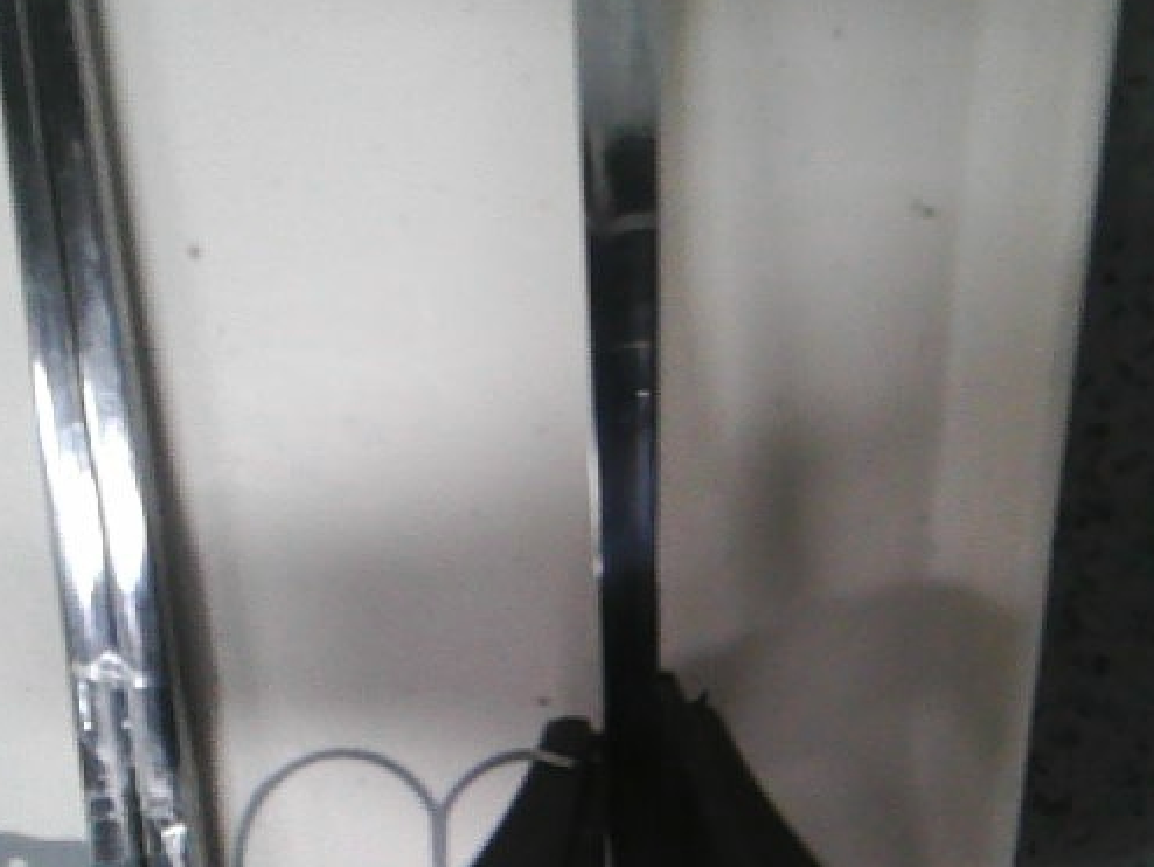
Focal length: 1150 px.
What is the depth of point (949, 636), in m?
0.127
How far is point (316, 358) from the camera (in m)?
0.122
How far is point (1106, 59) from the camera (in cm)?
11.2
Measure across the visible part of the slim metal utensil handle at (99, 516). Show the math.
Physical size ≈ 1.1 cm
Opposite edges: (51, 523), (153, 510)
Size in pixels = √((153 - 51)² + (523 - 510)²) = 103 px
